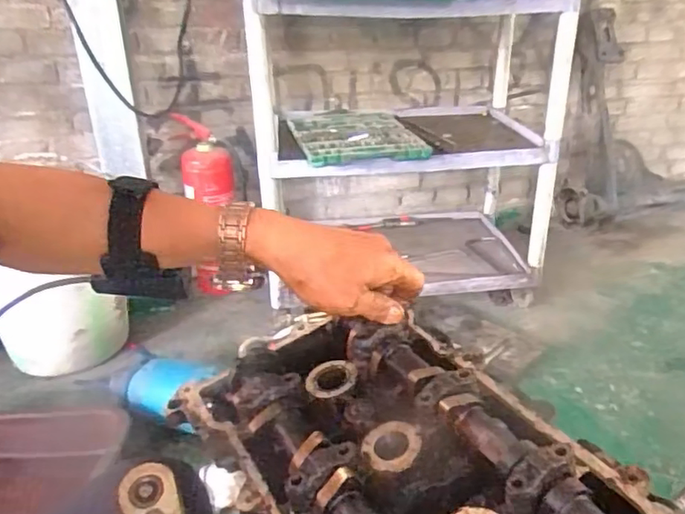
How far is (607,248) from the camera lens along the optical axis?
1.792m

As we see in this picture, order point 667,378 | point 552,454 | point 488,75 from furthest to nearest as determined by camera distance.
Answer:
point 488,75
point 667,378
point 552,454

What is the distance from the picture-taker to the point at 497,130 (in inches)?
57.56

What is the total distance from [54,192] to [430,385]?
0.287 metres

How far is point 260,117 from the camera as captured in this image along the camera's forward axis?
4.003 ft

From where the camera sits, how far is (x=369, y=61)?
1.635 m

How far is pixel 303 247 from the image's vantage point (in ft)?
1.348

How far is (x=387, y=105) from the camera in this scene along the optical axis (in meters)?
1.650

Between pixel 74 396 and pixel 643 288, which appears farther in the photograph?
pixel 643 288

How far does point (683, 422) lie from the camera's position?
3.644 feet

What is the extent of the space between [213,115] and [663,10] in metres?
1.533

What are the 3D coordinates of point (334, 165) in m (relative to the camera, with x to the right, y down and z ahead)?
(-0.014, -0.197, 1.236)

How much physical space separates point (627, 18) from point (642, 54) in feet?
0.484

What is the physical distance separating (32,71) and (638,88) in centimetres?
182.6

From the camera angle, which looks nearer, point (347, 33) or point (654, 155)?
point (347, 33)

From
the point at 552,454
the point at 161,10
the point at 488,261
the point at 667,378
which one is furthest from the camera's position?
the point at 488,261

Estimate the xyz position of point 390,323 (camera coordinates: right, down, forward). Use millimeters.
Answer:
(39, 52, 449)

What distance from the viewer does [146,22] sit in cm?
139.8

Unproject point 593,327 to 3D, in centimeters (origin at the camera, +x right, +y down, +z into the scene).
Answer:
(65.3, 18.3, 142.8)

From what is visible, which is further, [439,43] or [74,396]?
[439,43]

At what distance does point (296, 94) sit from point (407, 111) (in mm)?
313

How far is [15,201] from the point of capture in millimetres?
404

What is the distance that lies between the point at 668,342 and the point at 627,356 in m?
0.132
